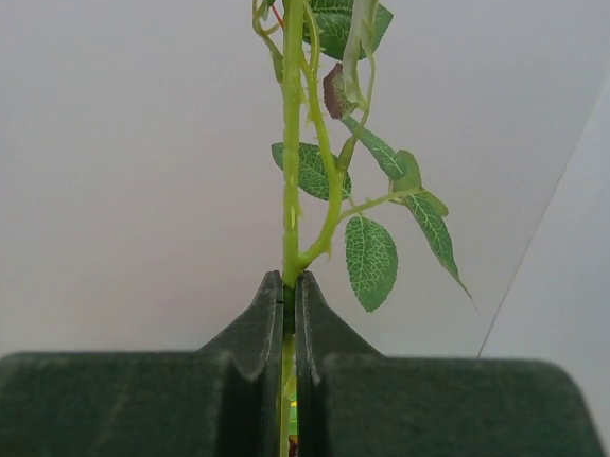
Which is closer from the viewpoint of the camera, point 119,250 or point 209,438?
point 209,438

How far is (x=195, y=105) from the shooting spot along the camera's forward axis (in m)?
0.476

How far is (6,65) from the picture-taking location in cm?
45.0

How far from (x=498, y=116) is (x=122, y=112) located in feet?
1.425

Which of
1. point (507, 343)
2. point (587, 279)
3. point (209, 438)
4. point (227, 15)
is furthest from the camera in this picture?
point (507, 343)

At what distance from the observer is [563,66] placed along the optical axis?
449 millimetres

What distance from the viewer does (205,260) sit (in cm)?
57.9

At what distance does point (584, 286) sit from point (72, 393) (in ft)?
1.792

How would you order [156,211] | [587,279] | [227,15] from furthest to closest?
[156,211] → [587,279] → [227,15]

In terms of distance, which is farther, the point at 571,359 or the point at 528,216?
the point at 528,216

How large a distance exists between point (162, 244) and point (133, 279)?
7.9 cm

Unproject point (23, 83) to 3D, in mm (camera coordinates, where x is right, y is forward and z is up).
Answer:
(-319, 460, 165)

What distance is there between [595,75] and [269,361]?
1.745ft

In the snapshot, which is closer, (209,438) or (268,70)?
(209,438)

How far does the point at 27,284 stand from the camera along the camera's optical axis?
596 millimetres

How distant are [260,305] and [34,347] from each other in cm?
71.4

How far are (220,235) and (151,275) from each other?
0.123m

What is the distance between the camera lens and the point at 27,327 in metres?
0.635

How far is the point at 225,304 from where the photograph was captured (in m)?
0.619

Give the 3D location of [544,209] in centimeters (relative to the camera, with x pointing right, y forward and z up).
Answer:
(30.9, 54.1, 2.5)

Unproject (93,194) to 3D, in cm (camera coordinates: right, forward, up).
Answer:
(-27.3, 52.9, 4.4)

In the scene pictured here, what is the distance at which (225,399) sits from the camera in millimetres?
37

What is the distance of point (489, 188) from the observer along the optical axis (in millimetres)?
527
